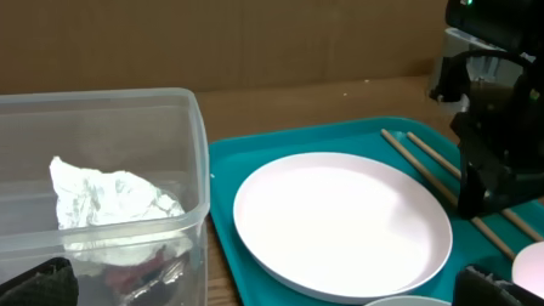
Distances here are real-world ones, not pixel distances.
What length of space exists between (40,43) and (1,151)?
23.7cm

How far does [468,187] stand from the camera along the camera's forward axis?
35.6 cm

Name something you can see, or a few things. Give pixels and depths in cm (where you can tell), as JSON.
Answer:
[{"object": "tissue wad", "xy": [108, 194], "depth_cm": 28.7}, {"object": "clear tub", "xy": [37, 140]}]

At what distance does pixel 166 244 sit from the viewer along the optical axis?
8.53 inches

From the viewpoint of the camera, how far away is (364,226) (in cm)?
35.9

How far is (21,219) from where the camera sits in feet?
1.14

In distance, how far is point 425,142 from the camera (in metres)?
0.49

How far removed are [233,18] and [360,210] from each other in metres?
0.35

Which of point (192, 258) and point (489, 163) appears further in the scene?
point (489, 163)

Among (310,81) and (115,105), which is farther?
(310,81)

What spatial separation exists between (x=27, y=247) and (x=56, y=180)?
11.6cm

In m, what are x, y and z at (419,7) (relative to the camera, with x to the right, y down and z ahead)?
(0.245, -0.241, 0.647)

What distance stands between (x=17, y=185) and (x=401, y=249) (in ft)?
1.16

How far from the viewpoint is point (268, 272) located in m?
0.30

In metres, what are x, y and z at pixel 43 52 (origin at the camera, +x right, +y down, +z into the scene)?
(-0.310, -0.136, 0.524)

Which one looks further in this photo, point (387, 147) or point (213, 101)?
point (213, 101)

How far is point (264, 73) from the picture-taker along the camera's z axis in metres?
0.63

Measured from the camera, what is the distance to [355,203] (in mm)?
385
